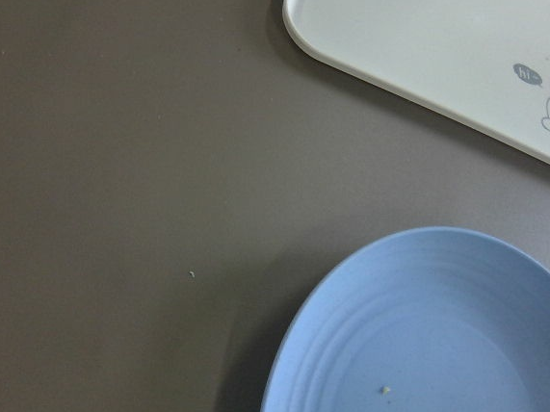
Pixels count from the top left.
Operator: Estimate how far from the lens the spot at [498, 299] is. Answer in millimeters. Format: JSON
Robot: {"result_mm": 271}
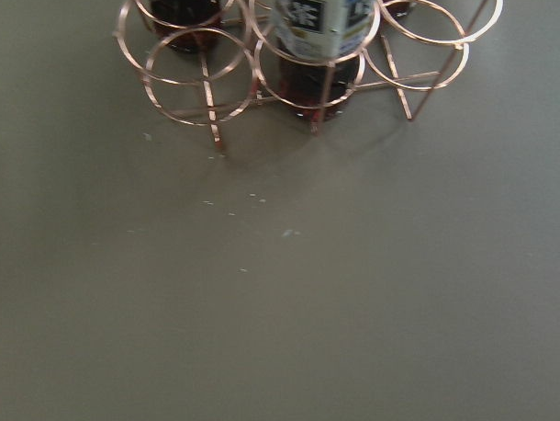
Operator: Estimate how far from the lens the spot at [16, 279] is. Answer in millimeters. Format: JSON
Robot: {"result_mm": 354}
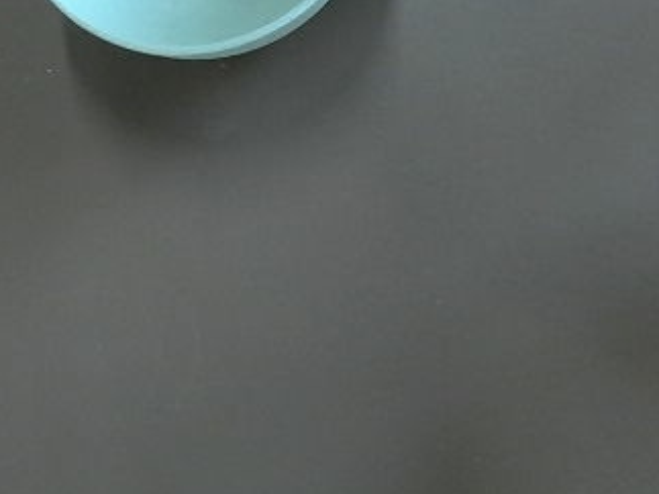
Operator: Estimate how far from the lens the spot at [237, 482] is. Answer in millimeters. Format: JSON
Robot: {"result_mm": 365}
